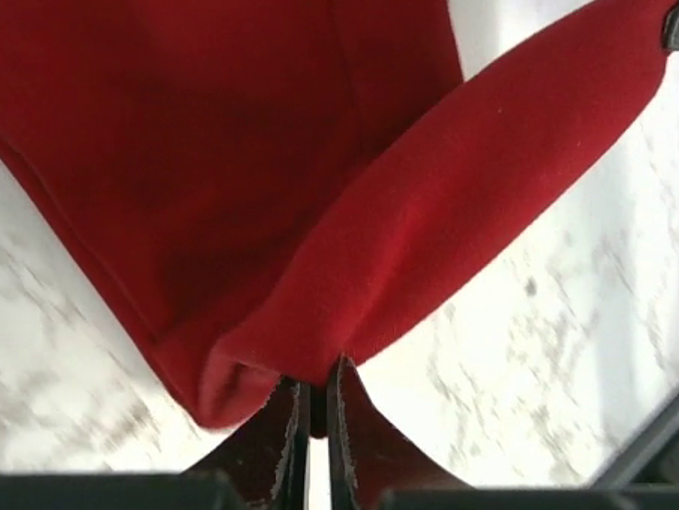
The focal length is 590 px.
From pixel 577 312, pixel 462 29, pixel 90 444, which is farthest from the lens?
pixel 577 312

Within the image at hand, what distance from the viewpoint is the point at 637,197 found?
18.94 inches

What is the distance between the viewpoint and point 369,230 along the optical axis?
15.0 centimetres

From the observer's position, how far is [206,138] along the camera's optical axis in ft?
0.808

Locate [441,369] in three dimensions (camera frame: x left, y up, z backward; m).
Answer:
(-0.064, -0.073, -0.369)

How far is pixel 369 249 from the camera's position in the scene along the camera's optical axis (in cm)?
14.9

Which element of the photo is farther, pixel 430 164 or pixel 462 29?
pixel 462 29

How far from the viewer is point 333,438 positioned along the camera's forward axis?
0.092 meters

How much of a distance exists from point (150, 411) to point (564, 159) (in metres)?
0.196

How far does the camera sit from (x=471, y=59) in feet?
1.119

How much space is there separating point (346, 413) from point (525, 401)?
36.5cm

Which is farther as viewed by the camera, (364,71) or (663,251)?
(663,251)

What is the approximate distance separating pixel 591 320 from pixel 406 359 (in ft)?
0.663

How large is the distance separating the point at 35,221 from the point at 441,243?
0.150m

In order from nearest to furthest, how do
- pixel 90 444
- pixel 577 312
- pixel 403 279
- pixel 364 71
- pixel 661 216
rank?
pixel 403 279 < pixel 90 444 < pixel 364 71 < pixel 577 312 < pixel 661 216

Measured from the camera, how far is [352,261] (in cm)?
14.6

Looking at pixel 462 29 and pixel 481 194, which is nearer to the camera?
pixel 481 194

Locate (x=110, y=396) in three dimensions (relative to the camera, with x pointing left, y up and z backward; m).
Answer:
(0.097, -0.060, -0.242)

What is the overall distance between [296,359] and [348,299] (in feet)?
0.065

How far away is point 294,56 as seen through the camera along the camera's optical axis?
10.38 inches

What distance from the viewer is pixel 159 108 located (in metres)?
0.233

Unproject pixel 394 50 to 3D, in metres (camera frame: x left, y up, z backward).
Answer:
(-0.026, 0.098, -0.291)

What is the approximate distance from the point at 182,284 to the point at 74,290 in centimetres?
4.2
